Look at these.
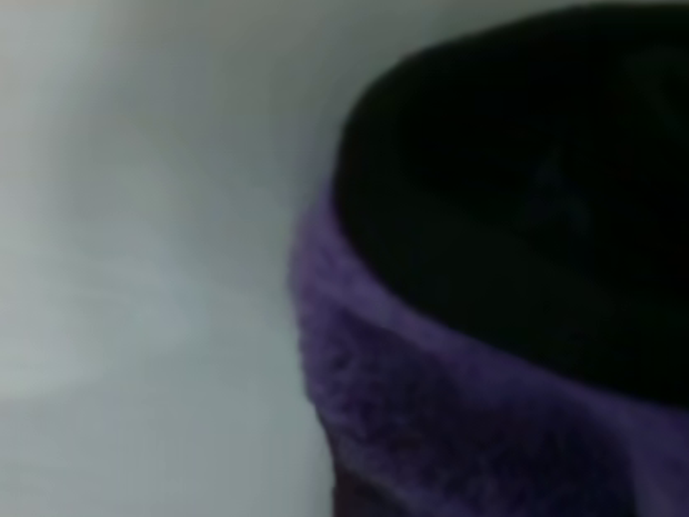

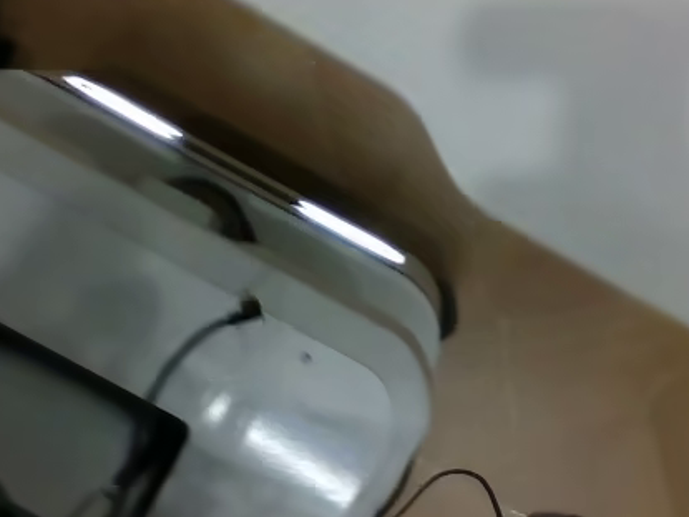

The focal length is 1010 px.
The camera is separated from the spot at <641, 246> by 431 mm.
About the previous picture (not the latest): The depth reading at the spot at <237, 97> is 104 mm.
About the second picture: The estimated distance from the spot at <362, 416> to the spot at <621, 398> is 735 mm.
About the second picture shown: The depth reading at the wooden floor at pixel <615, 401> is 1387 mm.
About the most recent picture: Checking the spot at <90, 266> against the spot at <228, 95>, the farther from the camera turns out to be the spot at <228, 95>.
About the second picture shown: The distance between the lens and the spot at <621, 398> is 1385 mm.
